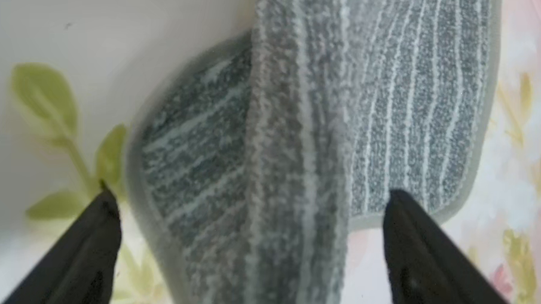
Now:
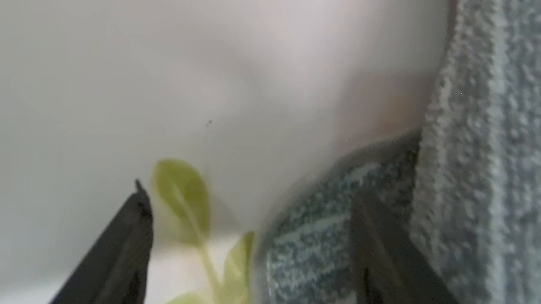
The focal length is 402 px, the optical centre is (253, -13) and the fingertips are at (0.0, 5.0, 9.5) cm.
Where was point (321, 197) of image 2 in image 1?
[180, 100]
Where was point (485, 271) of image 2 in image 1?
[296, 108]
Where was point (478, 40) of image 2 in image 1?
out of view
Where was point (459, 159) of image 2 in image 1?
[273, 30]
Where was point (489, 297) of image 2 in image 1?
[300, 127]
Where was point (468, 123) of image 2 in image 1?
out of view
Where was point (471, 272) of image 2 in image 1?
[287, 113]
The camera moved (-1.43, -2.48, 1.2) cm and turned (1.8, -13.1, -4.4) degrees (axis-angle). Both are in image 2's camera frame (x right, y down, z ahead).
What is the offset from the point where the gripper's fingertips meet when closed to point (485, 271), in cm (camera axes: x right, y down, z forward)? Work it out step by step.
Match in image 1: (296, 108)
Lens distortion: small
Corrected for the turn = (296, 108) rotated by (-1.8, 13.1, 4.4) degrees = (383, 135)
Shift in y = 135 - 271 = -136 px
Pixels from centre = 135 - (-13) = 148 px
Depth = (focal length * move down - pixels from centre * move ahead) / shift = (402 * (-2.48) - 148 * 1.2) / (-136) = (-996.96 - 177.6) / (-136) = -1174.56 / (-136) = 8.6 cm
Right of the camera ~ 5.0 cm
Down from the camera ~ 5.7 cm
Offset = (right, down, depth) - fingertips = (5.0, 5.7, 8.6) - (0.0, 5.0, 9.5) = (5.0, 0.7, -0.9) cm
Would closing now pinch that exact spot? no
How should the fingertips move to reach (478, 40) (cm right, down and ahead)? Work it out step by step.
Match in image 1: out of view, so can't triangulate
Estimated depth ~ 10.1 cm
Right of the camera = (x - centre x) * depth / focal length = (478 - 253) * 10.1 / 402 = 5.7 cm
Down from the camera = (y - centre y) * depth / focal length = (40 - (-13)) * 10.1 / 402 = 1.3 cm
Offset = (right, down, depth) - fingertips = (5.7, 1.3, 10.1) - (0.0, 5.0, 9.5) = (5.7, -3.7, 0.6) cm
Would closing now pinch that exact spot? no
